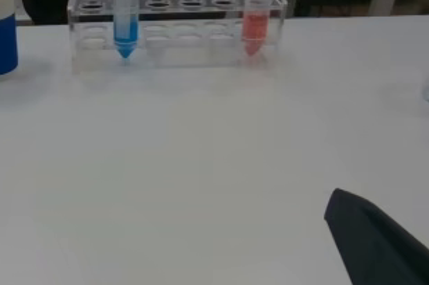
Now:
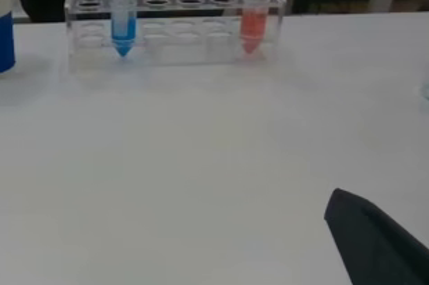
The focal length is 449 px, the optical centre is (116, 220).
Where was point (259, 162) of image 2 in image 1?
[260, 163]
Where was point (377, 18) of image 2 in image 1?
[378, 21]
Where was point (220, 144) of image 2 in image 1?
[222, 145]
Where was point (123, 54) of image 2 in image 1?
[126, 56]
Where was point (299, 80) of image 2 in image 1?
[300, 83]
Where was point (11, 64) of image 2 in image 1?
[14, 65]
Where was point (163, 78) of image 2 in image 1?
[165, 80]
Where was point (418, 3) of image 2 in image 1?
[419, 6]
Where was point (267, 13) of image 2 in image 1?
[269, 15]
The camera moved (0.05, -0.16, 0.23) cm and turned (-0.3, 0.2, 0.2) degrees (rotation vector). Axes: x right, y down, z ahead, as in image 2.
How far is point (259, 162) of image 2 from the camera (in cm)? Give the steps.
Match in image 1: (260, 163)
Lens distortion: small
Corrected for the turn = (260, 163) rotated by (0.3, -0.2, -0.2) degrees = (258, 160)
Shift in y = 160 - 162 = -2 px, too small to triangulate
Depth ~ 37.9 cm
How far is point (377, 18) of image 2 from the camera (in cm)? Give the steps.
Match in image 1: (378, 21)
Lens distortion: small
Corrected for the turn = (378, 21) rotated by (0.3, -0.2, -0.2) degrees = (376, 18)
Shift in x = 376 - 377 = -1 px, too small to triangulate
Depth ~ 62.3 cm
